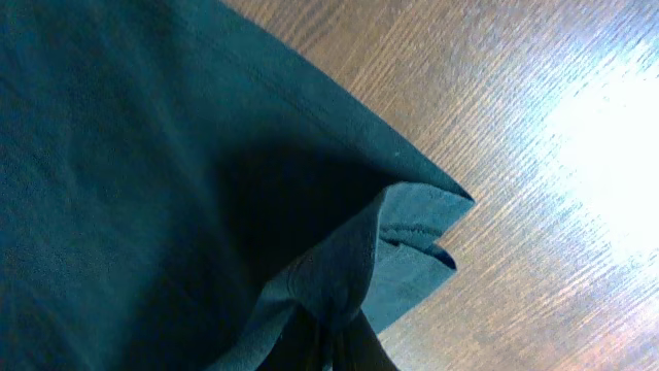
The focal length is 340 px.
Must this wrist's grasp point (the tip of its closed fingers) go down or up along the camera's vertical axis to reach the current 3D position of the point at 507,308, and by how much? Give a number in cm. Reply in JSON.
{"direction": "down", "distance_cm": 3.8}

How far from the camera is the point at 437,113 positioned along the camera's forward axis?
17.4cm

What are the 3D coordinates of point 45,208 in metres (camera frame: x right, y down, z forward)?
(-0.192, 0.017, 0.227)

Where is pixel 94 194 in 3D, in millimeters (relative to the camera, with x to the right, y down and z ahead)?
(-155, 7, 220)

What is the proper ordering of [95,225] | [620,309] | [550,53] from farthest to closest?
[95,225], [620,309], [550,53]

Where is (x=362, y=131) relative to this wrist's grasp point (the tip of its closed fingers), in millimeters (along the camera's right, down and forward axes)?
(20, -63, 85)

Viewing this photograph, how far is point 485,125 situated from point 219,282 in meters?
0.18

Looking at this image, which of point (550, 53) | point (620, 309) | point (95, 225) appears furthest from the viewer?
point (95, 225)

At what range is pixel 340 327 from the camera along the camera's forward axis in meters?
0.07

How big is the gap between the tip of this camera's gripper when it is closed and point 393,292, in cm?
11.5

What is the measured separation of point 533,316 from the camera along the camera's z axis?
0.19 meters

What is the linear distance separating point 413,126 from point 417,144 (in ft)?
0.03

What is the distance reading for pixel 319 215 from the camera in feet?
0.64

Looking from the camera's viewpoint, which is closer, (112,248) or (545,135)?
(545,135)

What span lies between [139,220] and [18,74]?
114 mm

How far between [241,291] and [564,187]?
19.6 cm

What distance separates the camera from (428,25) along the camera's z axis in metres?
0.16

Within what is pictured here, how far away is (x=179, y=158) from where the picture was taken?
205mm

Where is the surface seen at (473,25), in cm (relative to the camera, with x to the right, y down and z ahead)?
(7.1, -7.6, 16.0)

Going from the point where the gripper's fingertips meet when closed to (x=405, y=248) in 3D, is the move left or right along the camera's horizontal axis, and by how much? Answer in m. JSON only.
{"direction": "right", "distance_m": 0.044}

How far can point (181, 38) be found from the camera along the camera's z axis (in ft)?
0.61

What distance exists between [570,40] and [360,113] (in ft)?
0.34

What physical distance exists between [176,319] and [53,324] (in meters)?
0.10

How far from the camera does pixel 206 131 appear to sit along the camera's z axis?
7.78 inches

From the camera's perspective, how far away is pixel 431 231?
7.44 inches

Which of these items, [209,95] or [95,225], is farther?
[95,225]

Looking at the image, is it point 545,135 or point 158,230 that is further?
point 158,230
